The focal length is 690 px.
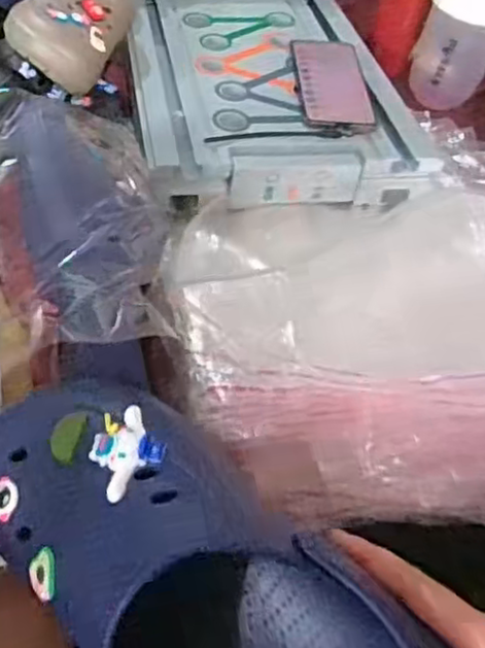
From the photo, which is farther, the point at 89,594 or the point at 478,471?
the point at 478,471

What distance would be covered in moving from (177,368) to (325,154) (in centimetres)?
27.9

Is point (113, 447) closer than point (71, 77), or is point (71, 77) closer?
point (113, 447)

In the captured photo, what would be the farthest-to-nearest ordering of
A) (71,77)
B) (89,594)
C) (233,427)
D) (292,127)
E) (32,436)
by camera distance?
(292,127)
(71,77)
(233,427)
(32,436)
(89,594)

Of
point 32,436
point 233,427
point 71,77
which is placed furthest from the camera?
point 71,77

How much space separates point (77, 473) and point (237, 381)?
178mm

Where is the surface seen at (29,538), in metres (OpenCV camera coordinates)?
(-0.123, 0.117, 0.417)

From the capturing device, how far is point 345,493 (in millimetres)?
567

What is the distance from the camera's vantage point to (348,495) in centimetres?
56.7

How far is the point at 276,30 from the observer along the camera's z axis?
0.840 meters

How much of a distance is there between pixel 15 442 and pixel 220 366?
180 mm

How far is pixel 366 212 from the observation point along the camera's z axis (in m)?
0.747

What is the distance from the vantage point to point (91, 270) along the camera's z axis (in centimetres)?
51.6

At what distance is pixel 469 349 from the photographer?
64.4cm

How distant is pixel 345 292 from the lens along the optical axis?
28.16 inches

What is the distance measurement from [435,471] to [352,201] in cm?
27.7

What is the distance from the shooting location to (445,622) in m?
0.393

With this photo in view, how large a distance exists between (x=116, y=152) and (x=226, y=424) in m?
0.262

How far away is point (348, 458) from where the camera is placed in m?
0.565

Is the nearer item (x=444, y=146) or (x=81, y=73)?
(x=81, y=73)

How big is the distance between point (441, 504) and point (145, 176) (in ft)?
1.148

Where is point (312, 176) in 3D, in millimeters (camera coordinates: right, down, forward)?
(72, -152, 712)

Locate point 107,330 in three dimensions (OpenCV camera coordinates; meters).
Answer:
(-0.097, 0.003, 0.503)
